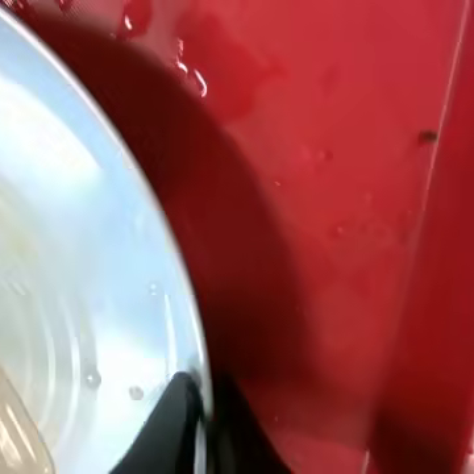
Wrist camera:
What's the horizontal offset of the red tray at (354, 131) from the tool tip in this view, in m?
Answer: 0.028 m right
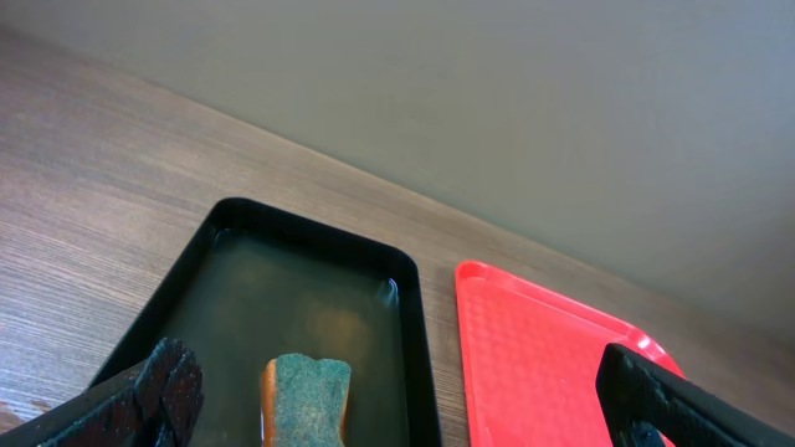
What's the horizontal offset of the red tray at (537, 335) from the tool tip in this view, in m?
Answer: 0.149 m right
